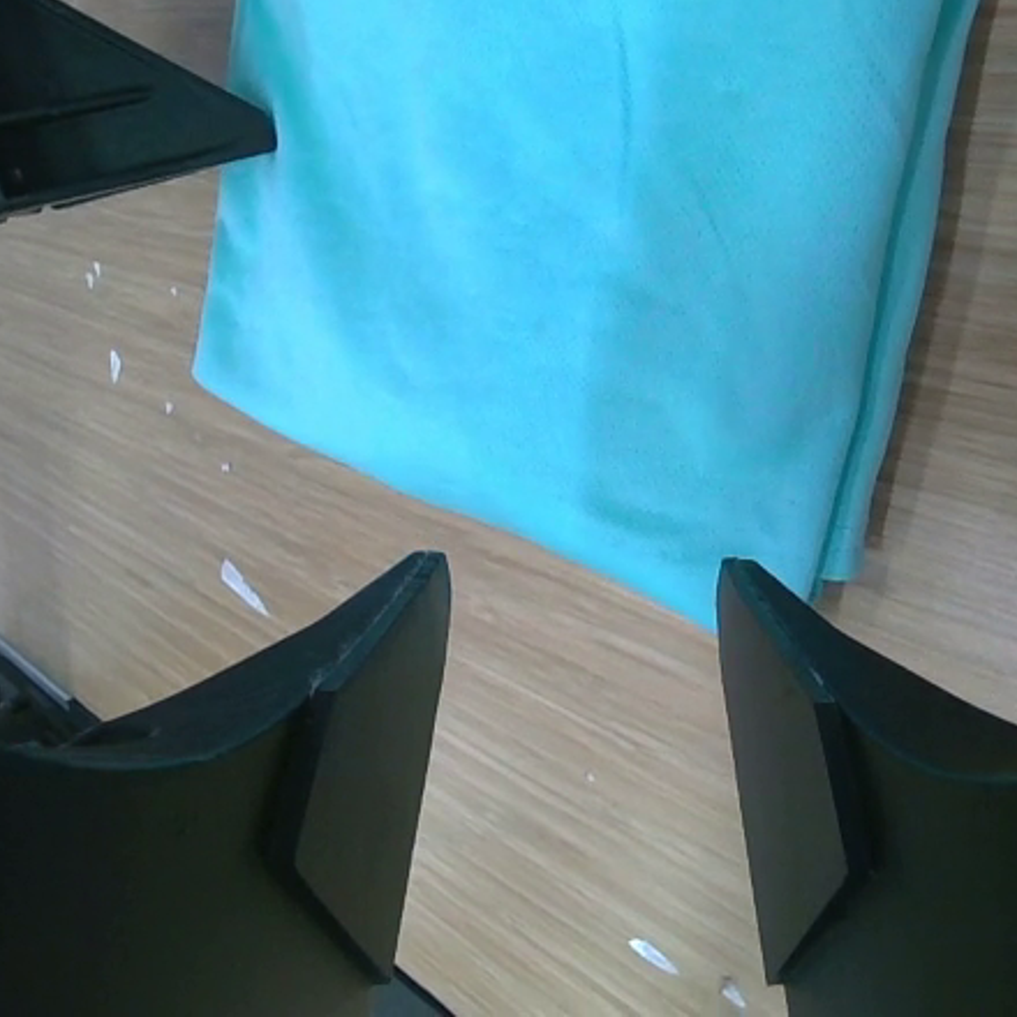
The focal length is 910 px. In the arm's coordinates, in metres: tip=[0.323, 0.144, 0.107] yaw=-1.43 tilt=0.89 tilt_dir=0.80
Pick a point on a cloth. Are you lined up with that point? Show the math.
Cloth: pixel (574, 255)
Spot straight below the gripper: (775, 488)
Gap right in the image ≈ -0.052 m
Gap up in the image ≈ 0.051 m
Image right, in the arm's axes = (cos(yaw), sin(yaw)) = (cos(-1.43), sin(-1.43)) = (0.140, -0.990)
Image up, in the arm's axes = (-sin(yaw), cos(yaw)) = (0.990, 0.140)
Move = gap right × image right + gap up × image up = -0.052 × (0.140, -0.990) + 0.051 × (0.990, 0.140) = (0.043, 0.059) m
Target = tip + move = (0.323, 0.144) + (0.043, 0.059) = (0.366, 0.203) m
Distance to move = √(0.043² + 0.059²) = 0.073 m
Lined up (within 0.02 m)? 0.073 ≥ 0.02, so no
